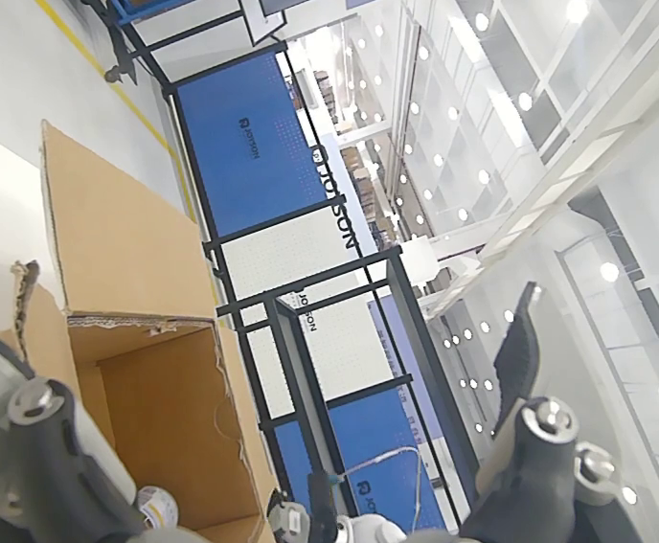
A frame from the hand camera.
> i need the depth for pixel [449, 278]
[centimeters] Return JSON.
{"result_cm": 568.0}
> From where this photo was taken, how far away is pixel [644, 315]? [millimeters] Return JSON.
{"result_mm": 5118}
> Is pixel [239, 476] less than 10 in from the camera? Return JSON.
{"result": false}
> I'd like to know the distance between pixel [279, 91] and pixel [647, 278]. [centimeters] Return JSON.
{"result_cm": 421.9}
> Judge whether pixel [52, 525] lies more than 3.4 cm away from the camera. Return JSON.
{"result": true}
